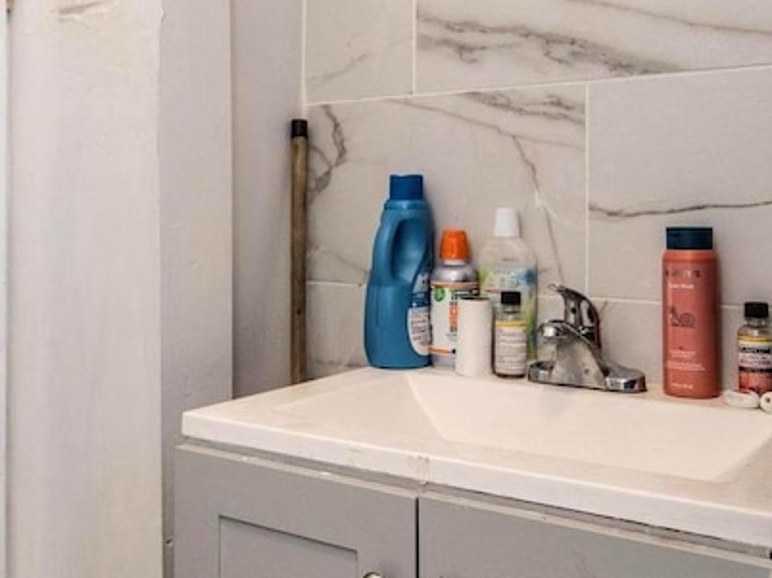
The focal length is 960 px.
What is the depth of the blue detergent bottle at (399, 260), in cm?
132.6
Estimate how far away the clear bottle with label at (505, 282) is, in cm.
125.3
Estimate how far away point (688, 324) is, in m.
1.091
